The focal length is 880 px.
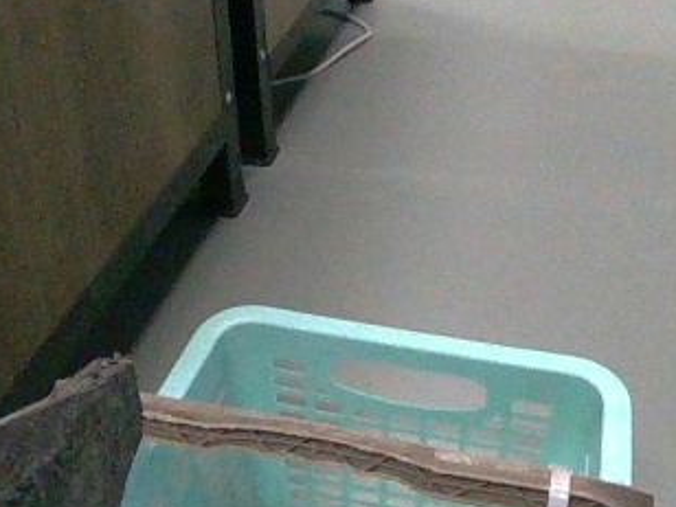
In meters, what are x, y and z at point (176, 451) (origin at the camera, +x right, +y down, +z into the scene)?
(-0.097, 0.119, 0.548)

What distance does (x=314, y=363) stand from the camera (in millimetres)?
619

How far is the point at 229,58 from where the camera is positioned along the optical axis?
100.3 centimetres

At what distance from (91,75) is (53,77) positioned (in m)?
0.057

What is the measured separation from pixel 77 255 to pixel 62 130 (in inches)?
4.08

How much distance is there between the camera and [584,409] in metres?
0.555

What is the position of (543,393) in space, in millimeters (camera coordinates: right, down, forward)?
(134, 91, 569)

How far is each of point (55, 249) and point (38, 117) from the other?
0.103 m

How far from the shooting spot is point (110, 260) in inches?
30.21

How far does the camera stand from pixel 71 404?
0.294 feet

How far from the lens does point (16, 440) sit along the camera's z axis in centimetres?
8.3

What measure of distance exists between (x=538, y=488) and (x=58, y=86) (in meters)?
0.469

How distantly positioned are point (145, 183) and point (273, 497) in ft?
1.053

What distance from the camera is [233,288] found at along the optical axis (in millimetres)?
948

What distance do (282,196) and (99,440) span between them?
3.301ft

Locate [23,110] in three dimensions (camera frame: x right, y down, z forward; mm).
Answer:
(-215, -99, 611)

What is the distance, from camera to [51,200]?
65.9 cm

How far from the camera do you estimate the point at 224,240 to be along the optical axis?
3.353ft
